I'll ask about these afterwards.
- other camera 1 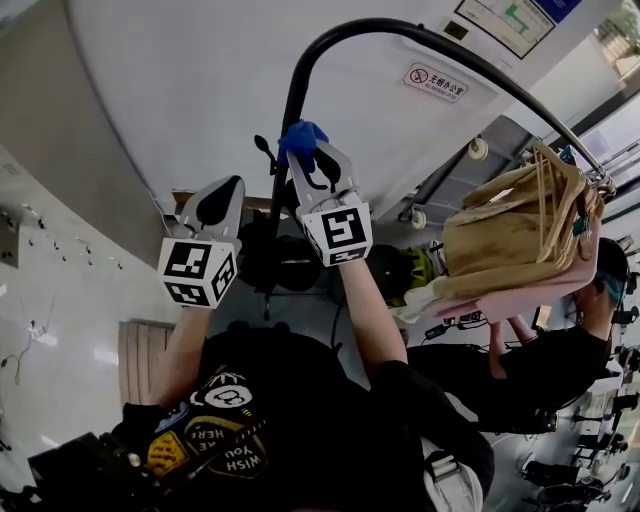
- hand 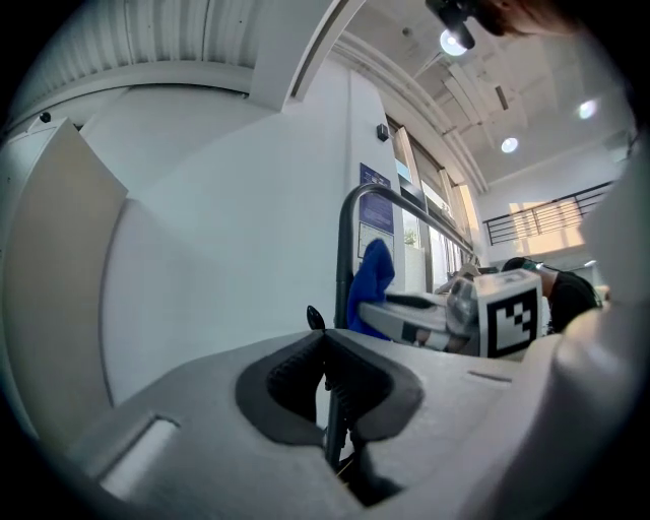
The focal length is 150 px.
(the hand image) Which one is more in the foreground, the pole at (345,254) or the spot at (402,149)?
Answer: The pole at (345,254).
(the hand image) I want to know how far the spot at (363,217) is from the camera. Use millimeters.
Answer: 857mm.
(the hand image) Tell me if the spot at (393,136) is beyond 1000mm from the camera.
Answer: Yes.
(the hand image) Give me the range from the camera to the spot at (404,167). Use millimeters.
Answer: 2084mm.
